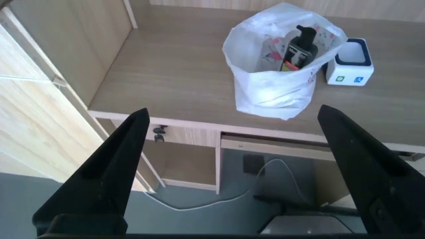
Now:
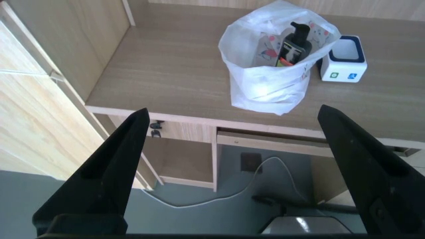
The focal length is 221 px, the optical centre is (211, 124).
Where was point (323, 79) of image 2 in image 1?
[329, 82]
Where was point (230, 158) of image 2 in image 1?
[233, 162]
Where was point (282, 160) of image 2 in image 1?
[285, 162]
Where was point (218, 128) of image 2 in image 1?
[222, 133]
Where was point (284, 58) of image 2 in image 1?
[289, 61]
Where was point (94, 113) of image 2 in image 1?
[97, 118]
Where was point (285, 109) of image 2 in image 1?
[291, 114]
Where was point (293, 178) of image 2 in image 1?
[296, 180]
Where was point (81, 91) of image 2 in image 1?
[83, 96]
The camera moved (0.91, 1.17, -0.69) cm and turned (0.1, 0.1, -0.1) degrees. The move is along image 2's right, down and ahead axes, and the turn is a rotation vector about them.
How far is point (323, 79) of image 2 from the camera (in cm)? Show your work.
In image 1: (329, 82)
Lens distortion: small
Without the rotation = (329, 82) rotated by (-0.1, -0.1, 0.1) degrees = (329, 83)
Shift in x = 329 - 323 = 6 px, too small to triangulate
Depth by eye ≈ 54.1 cm
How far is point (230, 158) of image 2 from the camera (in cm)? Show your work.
In image 1: (233, 162)
Lens distortion: small
Without the rotation = (233, 162) rotated by (-0.1, -0.1, 0.1) degrees = (233, 162)
Shift in y = 162 - 158 = 4 px, too small to triangulate
Depth by eye ≈ 115.3 cm
